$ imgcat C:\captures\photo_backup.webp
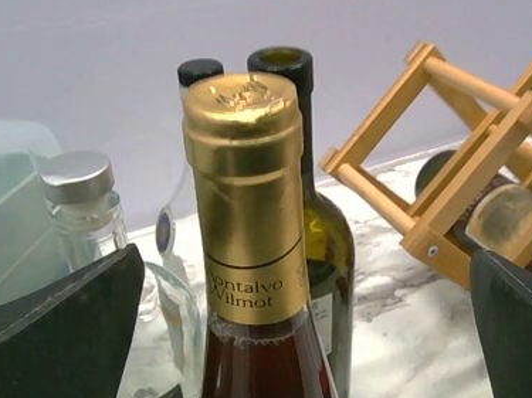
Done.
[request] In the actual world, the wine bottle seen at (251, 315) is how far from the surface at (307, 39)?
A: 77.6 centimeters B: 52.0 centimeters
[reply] B
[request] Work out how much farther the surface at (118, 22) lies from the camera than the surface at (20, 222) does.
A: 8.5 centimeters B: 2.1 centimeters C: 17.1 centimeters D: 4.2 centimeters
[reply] C
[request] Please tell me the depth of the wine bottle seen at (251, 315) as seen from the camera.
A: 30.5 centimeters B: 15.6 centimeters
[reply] B
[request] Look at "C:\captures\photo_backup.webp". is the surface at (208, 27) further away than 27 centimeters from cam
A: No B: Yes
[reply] B
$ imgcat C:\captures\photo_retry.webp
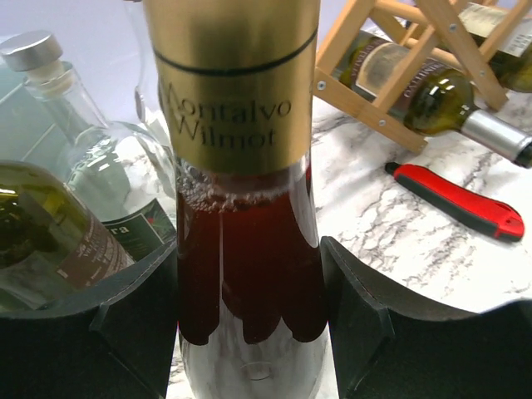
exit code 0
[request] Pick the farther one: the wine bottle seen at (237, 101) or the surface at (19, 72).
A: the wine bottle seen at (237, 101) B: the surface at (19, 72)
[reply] B
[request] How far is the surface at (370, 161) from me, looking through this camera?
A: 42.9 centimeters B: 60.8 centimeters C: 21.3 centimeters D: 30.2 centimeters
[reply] A
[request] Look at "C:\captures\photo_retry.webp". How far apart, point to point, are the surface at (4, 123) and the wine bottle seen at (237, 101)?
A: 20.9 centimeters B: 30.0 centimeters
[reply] B
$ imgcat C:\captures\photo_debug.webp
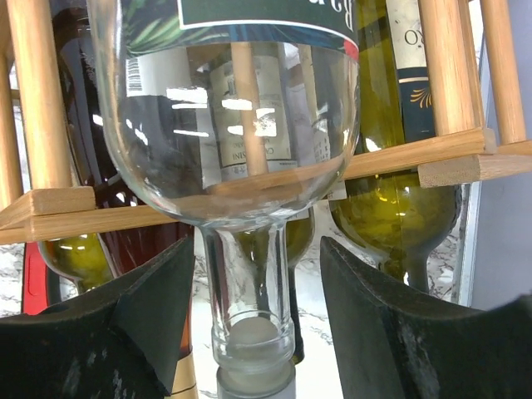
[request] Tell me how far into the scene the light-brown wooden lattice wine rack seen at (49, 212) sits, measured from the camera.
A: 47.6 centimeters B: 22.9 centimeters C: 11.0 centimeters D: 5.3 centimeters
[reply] C
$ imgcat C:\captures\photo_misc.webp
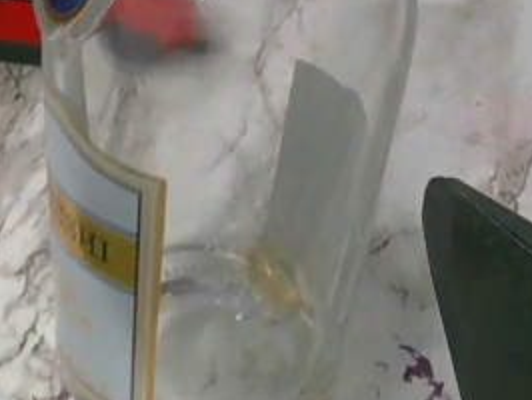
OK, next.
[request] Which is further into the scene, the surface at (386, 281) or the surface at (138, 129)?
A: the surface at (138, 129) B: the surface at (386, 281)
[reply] B
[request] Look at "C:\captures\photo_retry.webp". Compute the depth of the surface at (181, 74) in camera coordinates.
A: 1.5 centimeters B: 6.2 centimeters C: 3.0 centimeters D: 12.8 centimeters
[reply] B
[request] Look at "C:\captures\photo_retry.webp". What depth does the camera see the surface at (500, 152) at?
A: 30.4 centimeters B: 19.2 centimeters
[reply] A
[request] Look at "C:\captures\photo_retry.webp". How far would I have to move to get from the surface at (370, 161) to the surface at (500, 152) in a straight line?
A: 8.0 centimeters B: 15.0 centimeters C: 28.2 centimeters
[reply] B
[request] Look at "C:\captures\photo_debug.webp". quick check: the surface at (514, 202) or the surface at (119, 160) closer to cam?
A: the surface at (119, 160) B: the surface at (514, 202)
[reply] A
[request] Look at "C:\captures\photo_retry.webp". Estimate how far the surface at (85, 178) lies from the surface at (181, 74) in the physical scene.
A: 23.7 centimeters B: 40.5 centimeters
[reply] A
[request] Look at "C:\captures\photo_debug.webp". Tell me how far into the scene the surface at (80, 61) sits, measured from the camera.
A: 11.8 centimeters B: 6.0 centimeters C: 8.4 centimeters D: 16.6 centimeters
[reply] D
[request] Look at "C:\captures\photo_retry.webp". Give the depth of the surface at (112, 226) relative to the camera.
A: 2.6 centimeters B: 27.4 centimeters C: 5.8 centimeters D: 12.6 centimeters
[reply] B
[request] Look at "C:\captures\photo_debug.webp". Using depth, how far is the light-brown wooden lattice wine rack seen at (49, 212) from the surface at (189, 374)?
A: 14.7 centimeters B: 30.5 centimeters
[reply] A
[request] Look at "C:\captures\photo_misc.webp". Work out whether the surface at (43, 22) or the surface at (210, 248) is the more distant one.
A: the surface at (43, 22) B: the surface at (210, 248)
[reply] B
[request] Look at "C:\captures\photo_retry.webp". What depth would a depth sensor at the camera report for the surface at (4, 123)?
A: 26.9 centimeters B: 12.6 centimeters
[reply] A
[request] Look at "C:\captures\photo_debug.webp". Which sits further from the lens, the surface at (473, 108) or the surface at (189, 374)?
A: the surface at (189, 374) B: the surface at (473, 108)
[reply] A
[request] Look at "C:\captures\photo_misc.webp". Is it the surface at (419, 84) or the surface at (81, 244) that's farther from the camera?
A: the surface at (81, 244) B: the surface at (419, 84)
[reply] B
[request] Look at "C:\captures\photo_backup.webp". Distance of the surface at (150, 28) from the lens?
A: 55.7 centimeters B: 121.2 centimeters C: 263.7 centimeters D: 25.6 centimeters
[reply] A
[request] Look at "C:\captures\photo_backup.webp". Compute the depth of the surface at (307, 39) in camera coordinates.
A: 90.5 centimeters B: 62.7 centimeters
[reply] B
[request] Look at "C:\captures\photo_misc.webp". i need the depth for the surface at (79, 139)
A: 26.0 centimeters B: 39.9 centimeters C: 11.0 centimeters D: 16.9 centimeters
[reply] D
